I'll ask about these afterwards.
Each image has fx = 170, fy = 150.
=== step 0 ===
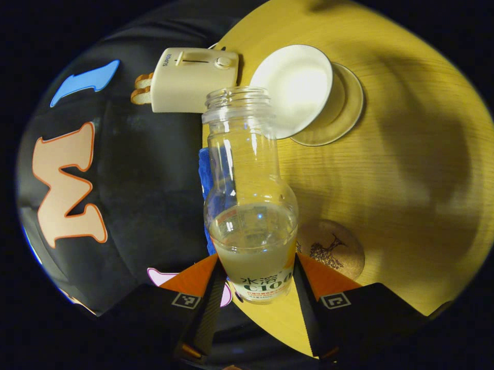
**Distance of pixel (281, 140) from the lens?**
0.180m

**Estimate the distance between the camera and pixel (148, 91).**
0.229m

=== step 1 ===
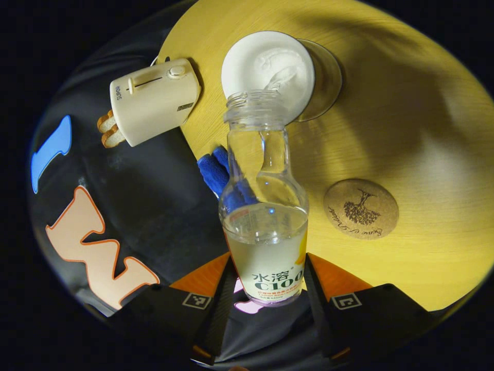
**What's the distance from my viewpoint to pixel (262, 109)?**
0.076m

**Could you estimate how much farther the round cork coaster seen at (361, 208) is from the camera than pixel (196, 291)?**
0.068m

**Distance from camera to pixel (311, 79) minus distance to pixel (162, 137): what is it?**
-0.334m

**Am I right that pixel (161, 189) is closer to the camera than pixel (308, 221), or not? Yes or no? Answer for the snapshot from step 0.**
no

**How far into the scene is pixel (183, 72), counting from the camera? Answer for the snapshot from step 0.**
0.186m

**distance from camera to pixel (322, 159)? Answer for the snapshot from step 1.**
0.152m

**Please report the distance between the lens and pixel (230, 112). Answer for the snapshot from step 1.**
0.079m

